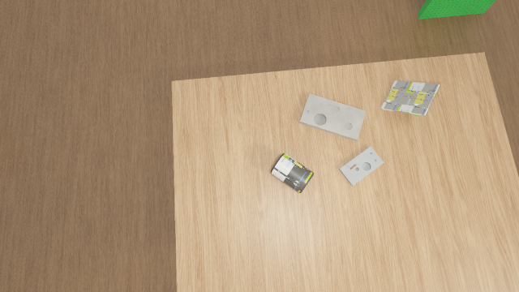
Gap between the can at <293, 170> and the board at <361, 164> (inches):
3.4
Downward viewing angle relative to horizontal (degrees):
76
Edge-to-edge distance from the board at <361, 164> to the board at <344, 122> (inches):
1.5
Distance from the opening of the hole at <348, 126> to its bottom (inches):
0.2
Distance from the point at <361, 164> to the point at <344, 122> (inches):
5.5
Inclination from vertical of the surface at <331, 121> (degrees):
89
